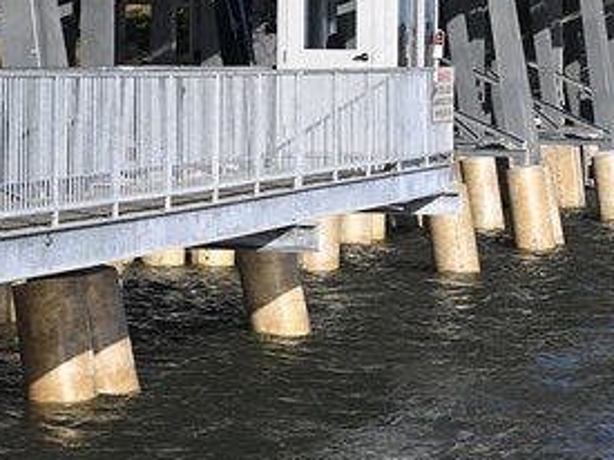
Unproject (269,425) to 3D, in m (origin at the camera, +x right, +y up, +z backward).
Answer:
(-0.30, -1.54, -19.77)

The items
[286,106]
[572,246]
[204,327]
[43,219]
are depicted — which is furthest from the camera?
[572,246]

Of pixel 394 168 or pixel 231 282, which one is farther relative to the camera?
pixel 231 282

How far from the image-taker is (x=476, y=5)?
131 ft

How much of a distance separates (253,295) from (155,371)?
2448 mm

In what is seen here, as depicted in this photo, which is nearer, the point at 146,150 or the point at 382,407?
the point at 146,150

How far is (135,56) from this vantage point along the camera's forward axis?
4870 centimetres

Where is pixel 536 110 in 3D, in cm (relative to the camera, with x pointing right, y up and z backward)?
(393, 205, -4272)

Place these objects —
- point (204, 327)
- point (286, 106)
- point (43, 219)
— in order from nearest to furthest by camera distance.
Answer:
point (43, 219), point (286, 106), point (204, 327)

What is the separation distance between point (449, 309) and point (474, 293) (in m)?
1.59

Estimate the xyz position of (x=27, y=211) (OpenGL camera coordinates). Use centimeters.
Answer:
(-172, 12, -1555)

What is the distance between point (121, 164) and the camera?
17.2 m

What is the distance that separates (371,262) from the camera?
3327cm

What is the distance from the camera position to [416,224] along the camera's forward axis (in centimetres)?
3894

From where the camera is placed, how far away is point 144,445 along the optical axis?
60.3 feet

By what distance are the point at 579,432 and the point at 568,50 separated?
121ft

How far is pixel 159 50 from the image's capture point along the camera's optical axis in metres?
34.4

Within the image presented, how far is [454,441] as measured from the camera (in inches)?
766

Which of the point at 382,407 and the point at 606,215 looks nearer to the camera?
the point at 382,407

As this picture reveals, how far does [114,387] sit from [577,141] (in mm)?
20937

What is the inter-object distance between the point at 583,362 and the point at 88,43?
18.9 ft

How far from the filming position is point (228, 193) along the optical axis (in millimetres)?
19316

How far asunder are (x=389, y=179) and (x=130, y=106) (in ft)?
17.9
